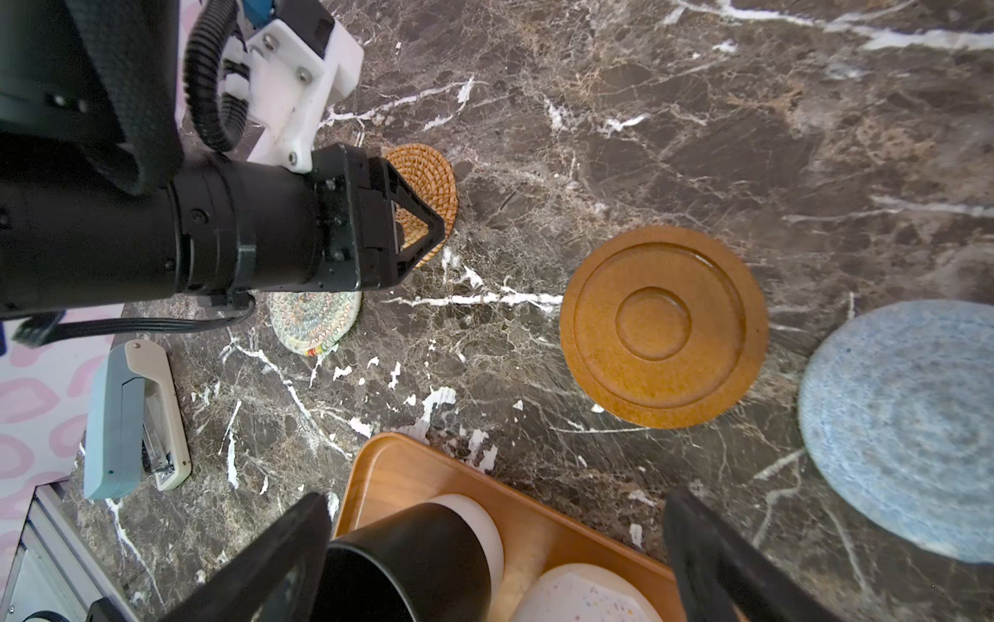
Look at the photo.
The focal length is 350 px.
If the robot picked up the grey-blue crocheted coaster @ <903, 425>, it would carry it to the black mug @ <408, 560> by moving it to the left in the frame.
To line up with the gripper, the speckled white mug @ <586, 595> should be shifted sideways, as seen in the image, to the left.
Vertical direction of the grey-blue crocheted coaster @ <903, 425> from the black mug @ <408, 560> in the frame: up
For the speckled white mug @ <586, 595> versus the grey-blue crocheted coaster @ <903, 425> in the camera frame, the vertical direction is down.
